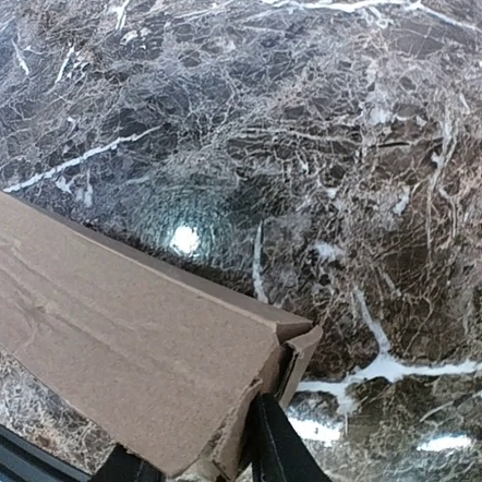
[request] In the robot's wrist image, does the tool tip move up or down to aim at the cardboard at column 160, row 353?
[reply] Up.
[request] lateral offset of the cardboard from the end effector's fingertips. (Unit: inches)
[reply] Left: 0.5 inches.
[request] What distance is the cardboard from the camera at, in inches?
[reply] ~3.5 inches.
